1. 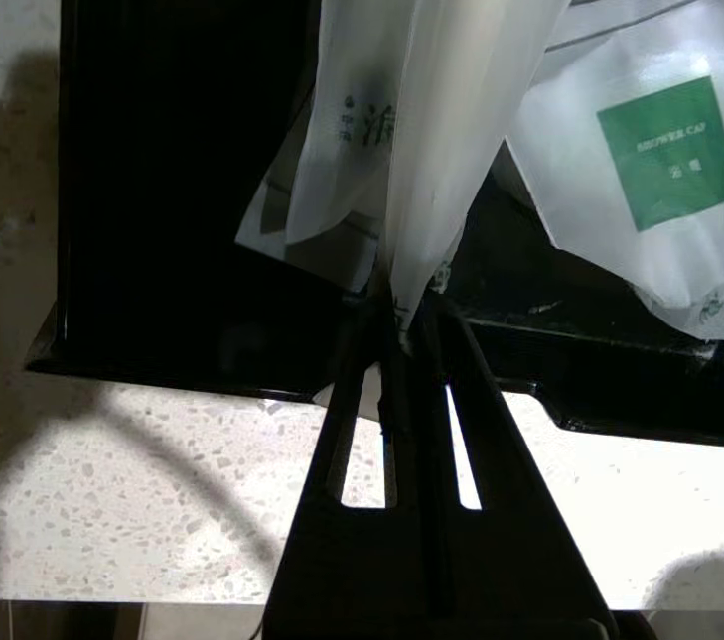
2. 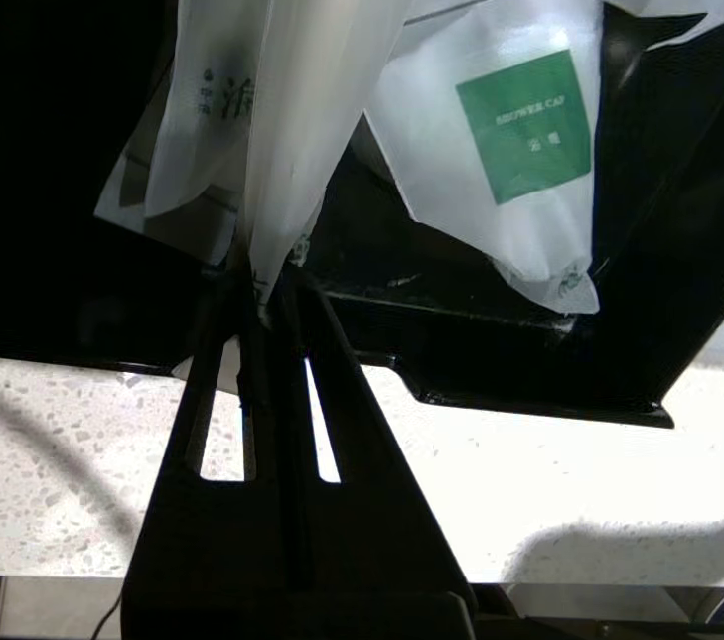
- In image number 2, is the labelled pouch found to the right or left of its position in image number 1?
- left
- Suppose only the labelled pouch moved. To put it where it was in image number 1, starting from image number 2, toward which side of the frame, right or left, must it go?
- right
